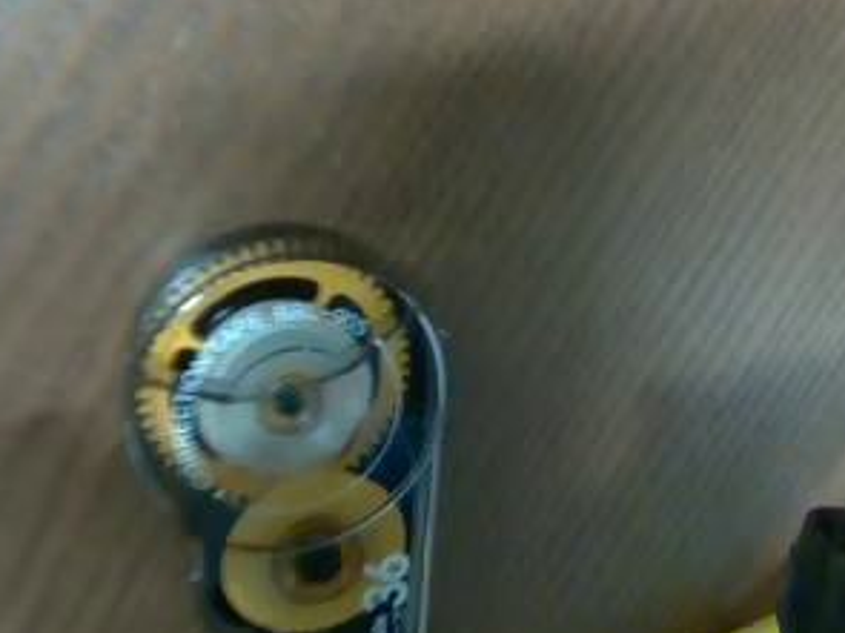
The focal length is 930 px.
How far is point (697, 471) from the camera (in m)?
0.177
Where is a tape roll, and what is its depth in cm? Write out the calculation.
Position in the image: (293, 588)
Edges: (260, 625), (359, 477)
Size in the image = sqrt((359 - 260)**2 + (625 - 477)**2) = 178 px
Real size ~ 2.9 cm
Distance from the camera = focal length * real size / size in the image = 930 * 2.9 / 178 = 15.2 cm
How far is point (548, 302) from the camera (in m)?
0.157
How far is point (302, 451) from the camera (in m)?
0.140
